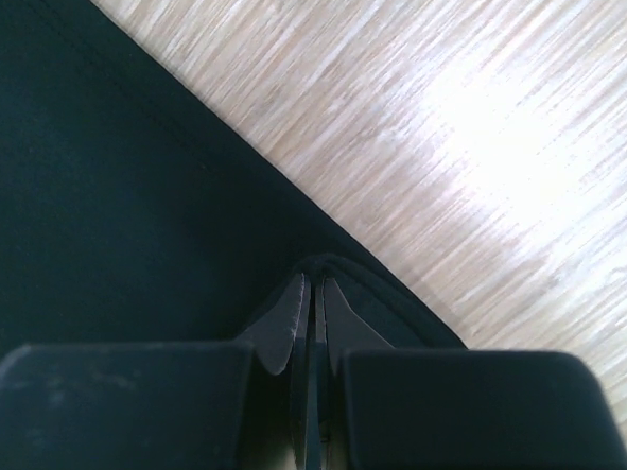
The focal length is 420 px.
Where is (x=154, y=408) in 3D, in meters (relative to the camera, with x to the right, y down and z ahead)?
(-0.012, 0.013, 0.032)

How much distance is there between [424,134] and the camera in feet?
0.586

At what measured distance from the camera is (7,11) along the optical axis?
178 millimetres

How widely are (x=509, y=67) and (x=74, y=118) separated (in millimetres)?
191

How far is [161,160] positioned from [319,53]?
8.5cm

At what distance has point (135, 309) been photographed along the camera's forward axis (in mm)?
217

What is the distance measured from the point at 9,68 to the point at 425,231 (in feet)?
0.655

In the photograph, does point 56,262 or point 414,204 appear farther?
point 56,262

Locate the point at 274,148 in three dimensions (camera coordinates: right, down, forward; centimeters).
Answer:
(-1.7, -3.9, 18.5)

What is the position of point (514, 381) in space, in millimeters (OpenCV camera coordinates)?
(16, 12, 33)

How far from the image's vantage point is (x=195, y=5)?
6.76 inches

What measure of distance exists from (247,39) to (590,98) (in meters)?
0.145

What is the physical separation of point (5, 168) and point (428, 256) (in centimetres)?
20.5

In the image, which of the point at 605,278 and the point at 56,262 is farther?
the point at 56,262

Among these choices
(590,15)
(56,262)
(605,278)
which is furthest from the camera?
(56,262)

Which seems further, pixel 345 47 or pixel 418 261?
pixel 418 261

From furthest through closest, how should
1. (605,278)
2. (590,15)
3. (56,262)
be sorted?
(56,262)
(605,278)
(590,15)

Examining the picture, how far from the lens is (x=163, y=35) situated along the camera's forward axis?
176mm

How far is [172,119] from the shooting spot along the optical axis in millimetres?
185

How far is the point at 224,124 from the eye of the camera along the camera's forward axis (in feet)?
0.598

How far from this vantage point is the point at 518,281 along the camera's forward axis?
19.3 cm

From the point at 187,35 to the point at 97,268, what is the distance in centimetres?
12.2

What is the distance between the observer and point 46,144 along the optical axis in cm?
19.4
